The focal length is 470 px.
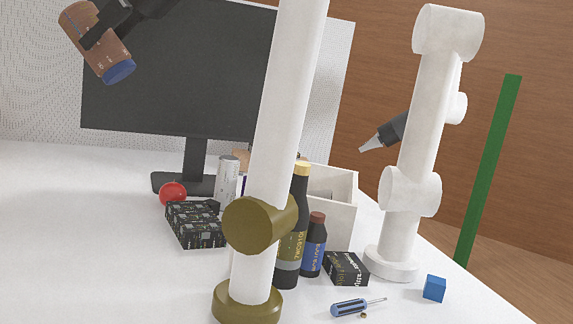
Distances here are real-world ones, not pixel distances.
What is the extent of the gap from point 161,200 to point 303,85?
0.59 meters

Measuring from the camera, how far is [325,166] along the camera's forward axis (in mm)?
1270

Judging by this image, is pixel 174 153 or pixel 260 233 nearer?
pixel 260 233

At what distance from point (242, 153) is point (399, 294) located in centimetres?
76.8

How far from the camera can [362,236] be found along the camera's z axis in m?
1.15

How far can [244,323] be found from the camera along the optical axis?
69.9 cm

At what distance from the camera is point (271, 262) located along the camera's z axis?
714 millimetres

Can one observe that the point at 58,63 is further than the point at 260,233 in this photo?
Yes

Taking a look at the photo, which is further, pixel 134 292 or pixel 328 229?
pixel 328 229

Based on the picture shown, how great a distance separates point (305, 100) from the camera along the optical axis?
2.128 feet

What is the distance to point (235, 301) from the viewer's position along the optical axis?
0.72m

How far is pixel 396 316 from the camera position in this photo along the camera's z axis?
82.1cm

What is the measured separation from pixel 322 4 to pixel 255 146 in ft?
0.70

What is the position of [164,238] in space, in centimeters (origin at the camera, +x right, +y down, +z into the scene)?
(-25.1, 15.8, 96.2)

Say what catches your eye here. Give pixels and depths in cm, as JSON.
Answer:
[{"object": "screwdriver", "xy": [351, 306], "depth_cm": 79.6}, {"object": "monitor", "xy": [188, 82], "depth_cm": 120.5}, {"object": "box", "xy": [194, 225], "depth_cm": 95.8}]

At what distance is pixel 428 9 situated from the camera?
85.4 cm

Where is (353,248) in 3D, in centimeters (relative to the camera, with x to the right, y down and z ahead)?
(15.4, 19.9, 107.1)

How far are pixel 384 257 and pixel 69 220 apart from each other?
25.94 inches
